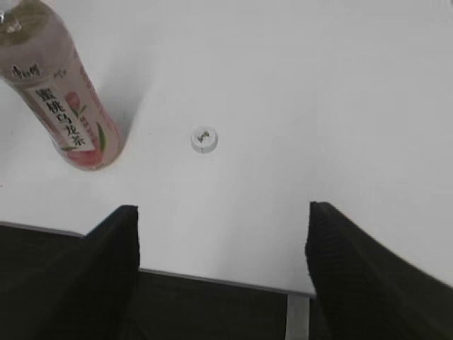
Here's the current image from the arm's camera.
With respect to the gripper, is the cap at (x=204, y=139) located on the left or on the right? Left
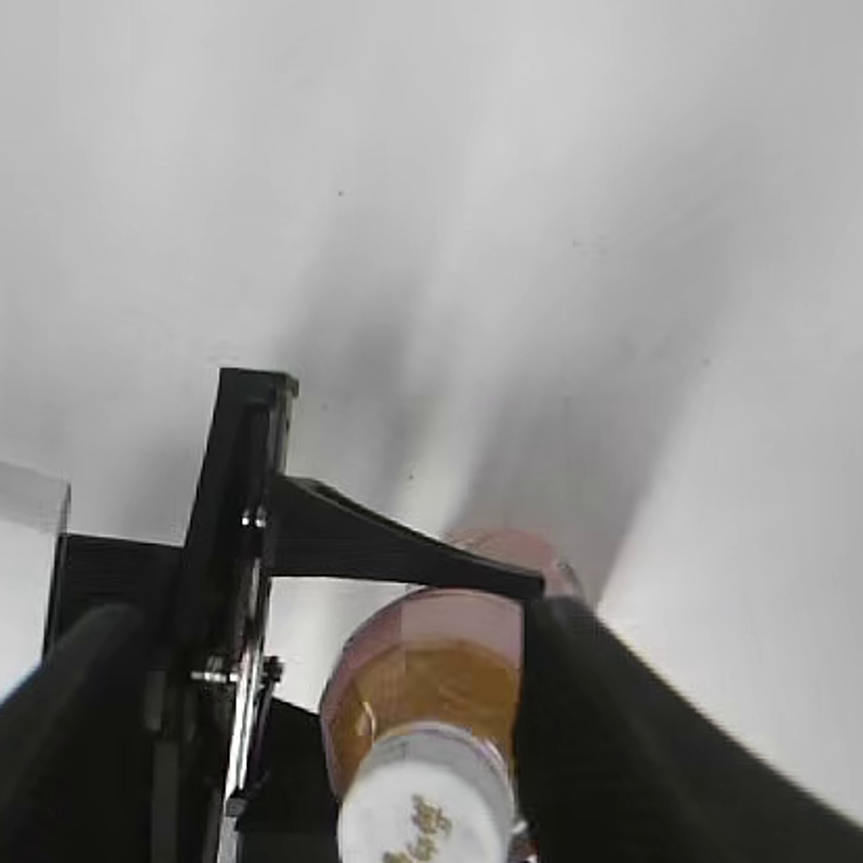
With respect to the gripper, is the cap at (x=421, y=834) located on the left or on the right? Right
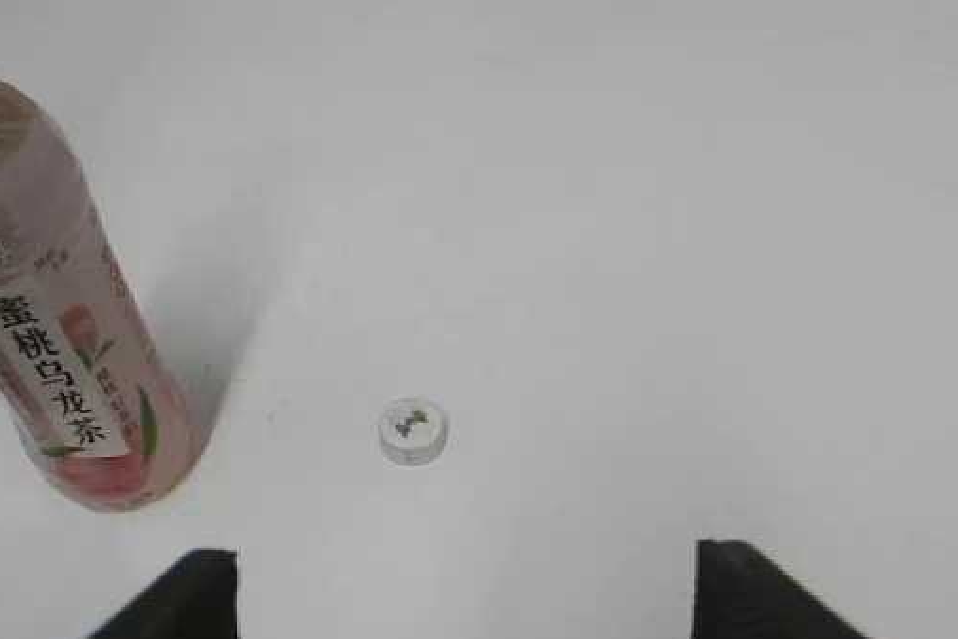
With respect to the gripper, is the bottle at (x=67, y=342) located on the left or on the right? Left
